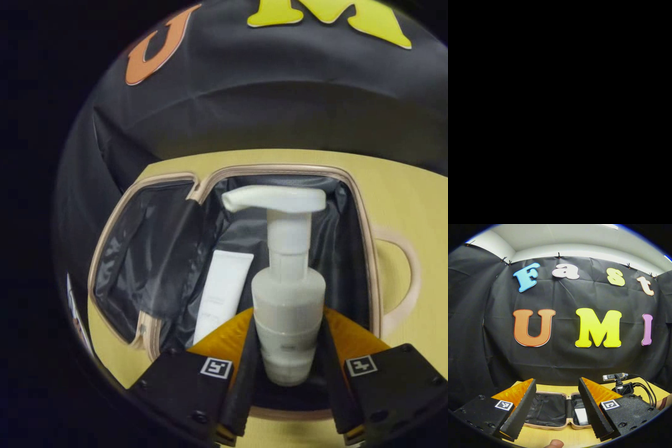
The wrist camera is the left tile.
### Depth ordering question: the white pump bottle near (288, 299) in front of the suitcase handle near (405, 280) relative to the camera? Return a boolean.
True

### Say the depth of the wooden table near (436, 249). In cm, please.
16.6 cm.

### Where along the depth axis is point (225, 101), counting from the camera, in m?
0.409 m.

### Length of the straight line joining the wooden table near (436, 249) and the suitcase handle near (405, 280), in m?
0.105 m.

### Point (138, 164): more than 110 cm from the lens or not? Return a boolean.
False

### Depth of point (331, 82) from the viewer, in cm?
24.9 cm.

